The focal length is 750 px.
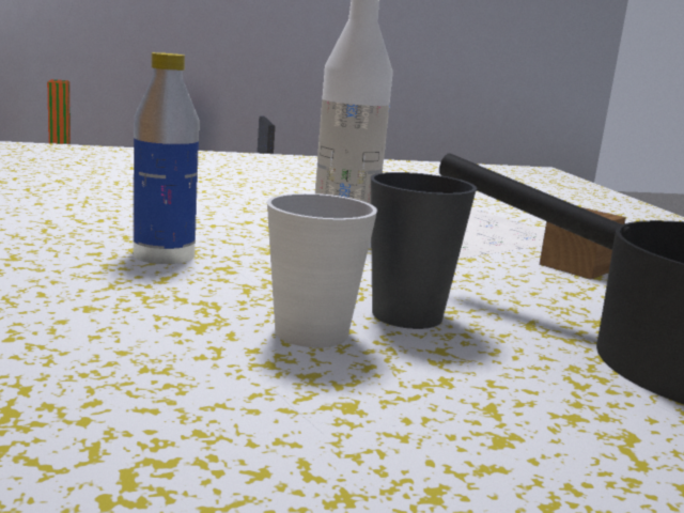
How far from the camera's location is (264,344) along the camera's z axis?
1.797ft

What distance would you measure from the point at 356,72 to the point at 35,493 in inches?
22.21

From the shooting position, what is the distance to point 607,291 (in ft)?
1.899

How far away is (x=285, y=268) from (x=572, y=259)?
0.380 metres

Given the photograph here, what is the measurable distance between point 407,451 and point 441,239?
20.0 cm

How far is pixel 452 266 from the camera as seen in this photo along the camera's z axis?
598 mm

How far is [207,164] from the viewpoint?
1.224 meters

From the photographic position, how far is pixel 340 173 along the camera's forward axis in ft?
2.728

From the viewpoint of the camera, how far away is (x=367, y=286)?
2.279ft

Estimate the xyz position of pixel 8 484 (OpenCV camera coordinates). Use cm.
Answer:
(-16.2, 11.1, 36.0)

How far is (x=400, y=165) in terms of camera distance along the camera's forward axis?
54.31 inches

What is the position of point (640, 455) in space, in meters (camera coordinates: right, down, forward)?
(0.175, 0.117, 0.443)

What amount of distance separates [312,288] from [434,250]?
0.107m

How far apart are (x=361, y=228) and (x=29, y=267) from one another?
324 millimetres

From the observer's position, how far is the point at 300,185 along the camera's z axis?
1.121 m

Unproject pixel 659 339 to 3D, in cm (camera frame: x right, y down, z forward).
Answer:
(21.8, 5.7, 51.9)

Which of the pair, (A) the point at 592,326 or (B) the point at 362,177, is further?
(B) the point at 362,177

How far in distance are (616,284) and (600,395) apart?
0.293ft

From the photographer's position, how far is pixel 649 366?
1.732 ft
